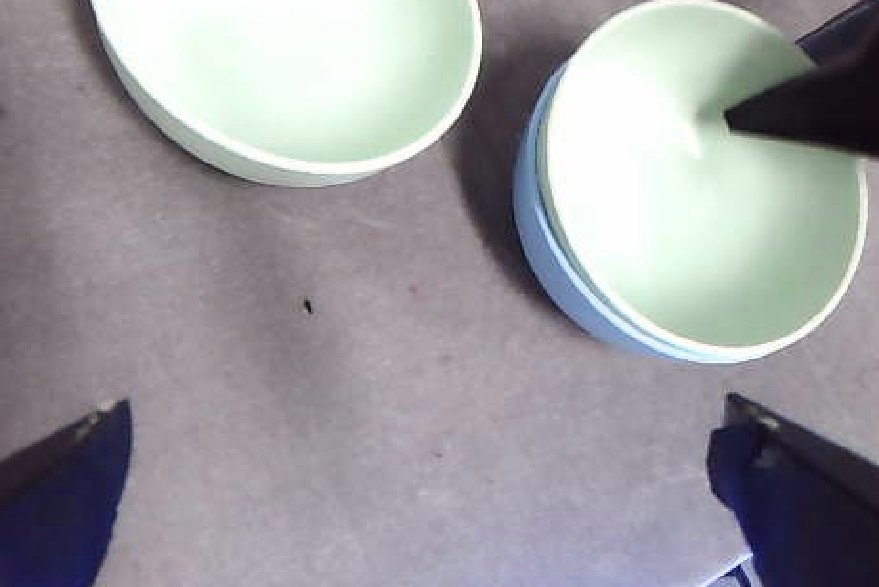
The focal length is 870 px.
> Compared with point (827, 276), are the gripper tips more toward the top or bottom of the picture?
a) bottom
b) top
a
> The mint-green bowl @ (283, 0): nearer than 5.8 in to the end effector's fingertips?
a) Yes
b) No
b
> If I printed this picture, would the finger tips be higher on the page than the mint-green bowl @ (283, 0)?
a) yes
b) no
b
